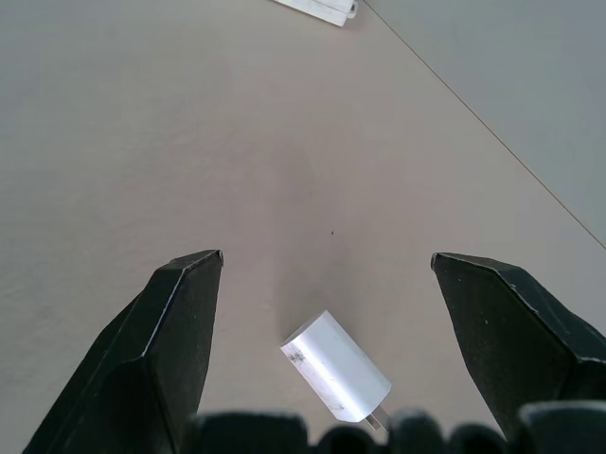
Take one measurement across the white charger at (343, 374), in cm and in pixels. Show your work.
True size ≈ 3.0 cm
Edges: (319, 396), (367, 355)
Apparent size = √((367 − 319)² + (396 − 355)²) = 63 px
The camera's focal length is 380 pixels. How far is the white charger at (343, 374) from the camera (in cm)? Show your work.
Distance from the camera = focal length × true size ÷ apparent size = 380 × 3.0 ÷ 63 = 18.1 cm
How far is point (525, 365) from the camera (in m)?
0.07
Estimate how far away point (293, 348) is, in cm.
17.9
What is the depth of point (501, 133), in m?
0.36
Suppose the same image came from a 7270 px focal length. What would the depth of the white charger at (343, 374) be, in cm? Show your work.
Distance from the camera = focal length × true size ÷ apparent size = 7270 × 3.0 ÷ 63 = 346.2 cm
